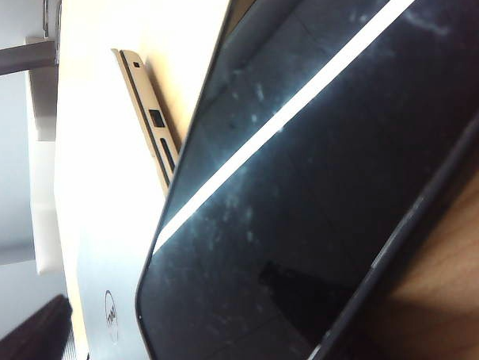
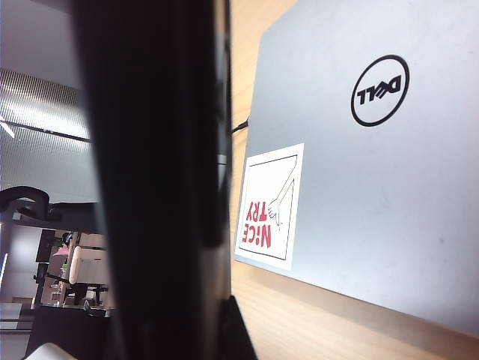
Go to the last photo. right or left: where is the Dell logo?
right
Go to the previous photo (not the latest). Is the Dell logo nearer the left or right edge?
left
